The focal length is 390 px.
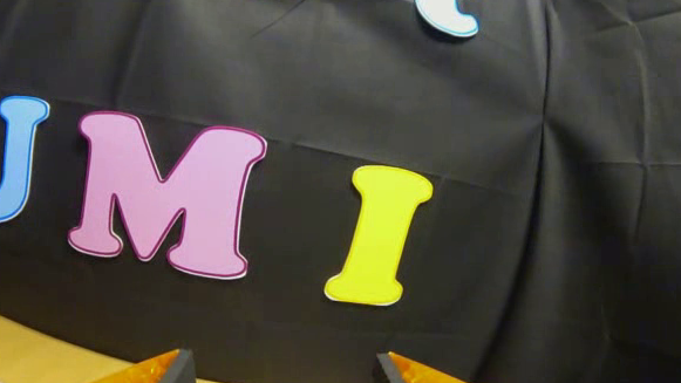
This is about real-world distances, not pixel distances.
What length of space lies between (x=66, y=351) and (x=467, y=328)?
37.39 inches

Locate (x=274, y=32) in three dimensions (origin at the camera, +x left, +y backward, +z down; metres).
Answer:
(0.119, -0.663, -0.353)

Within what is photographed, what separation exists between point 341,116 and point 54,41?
633 mm

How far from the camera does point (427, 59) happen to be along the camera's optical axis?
739 mm

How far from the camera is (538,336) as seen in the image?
0.717 metres

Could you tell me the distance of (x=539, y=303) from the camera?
742 mm

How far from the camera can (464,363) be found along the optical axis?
0.797 m

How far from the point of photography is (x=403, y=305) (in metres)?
0.750

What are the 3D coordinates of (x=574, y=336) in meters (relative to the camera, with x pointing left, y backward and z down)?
(-0.520, -0.642, 0.348)

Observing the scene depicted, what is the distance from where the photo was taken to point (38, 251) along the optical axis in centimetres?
57.5

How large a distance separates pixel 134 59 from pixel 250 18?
24.5cm

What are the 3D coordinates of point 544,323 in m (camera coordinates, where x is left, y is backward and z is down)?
(-0.475, -0.718, 0.334)

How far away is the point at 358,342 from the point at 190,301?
1.178ft

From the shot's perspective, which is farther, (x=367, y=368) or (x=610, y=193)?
(x=367, y=368)

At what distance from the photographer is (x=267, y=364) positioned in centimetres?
71.0

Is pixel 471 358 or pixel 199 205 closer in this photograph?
pixel 199 205

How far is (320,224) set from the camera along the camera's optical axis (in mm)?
695

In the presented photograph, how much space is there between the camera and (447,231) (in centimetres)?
76.1

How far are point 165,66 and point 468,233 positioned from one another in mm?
722

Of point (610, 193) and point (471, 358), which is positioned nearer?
point (610, 193)

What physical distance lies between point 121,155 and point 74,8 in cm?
40.3
